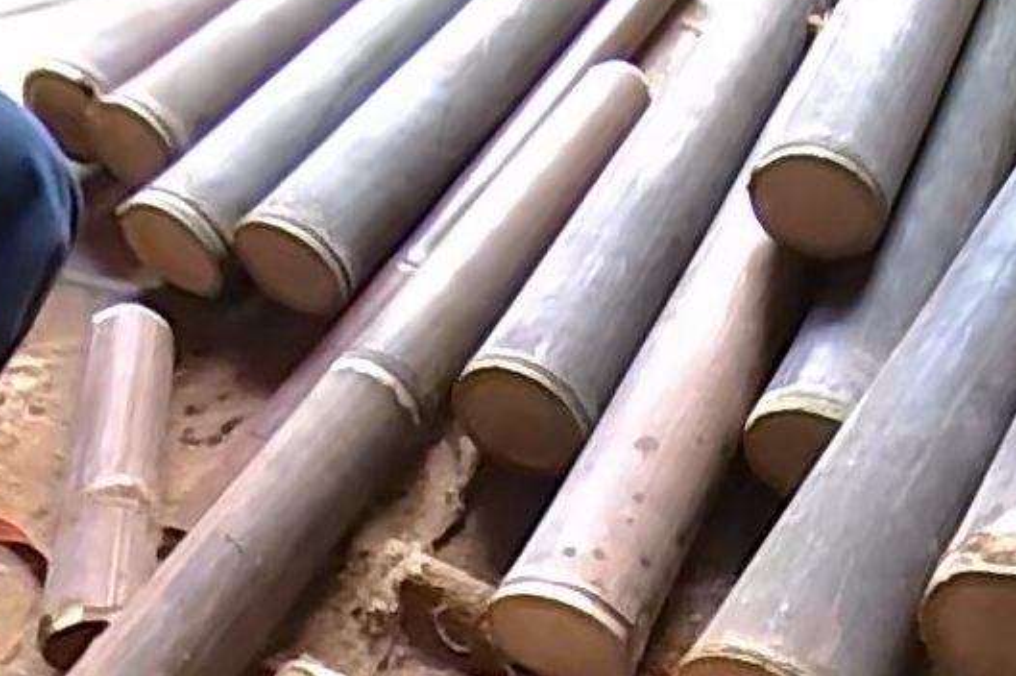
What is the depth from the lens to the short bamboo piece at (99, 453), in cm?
68.1
